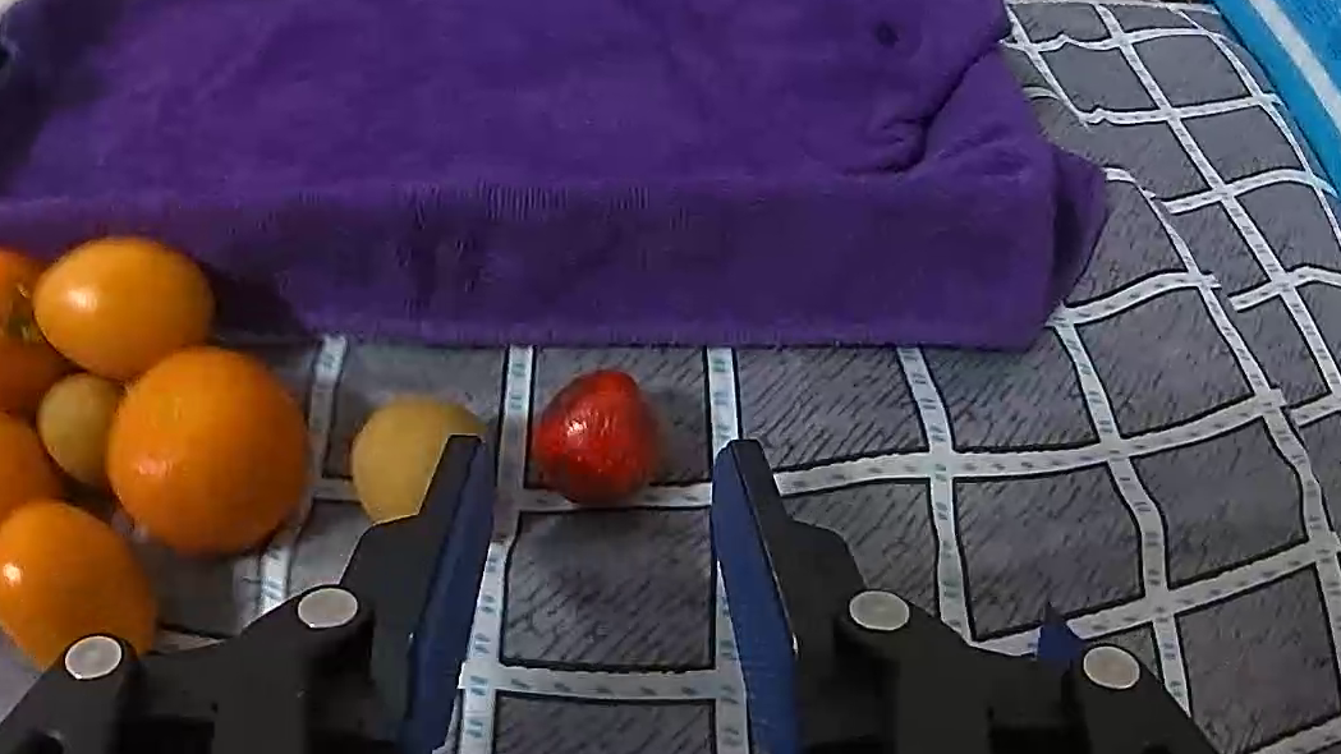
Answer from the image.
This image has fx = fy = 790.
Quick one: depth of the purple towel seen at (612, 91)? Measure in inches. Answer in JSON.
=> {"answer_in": 8.7}
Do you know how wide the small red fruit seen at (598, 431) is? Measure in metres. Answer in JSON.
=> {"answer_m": 0.023}
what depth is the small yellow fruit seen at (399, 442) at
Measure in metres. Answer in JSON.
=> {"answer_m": 0.131}
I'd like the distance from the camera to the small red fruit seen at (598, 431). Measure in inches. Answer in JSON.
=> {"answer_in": 5.3}
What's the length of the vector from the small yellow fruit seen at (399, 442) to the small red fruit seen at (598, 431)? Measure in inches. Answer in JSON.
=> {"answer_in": 1.4}
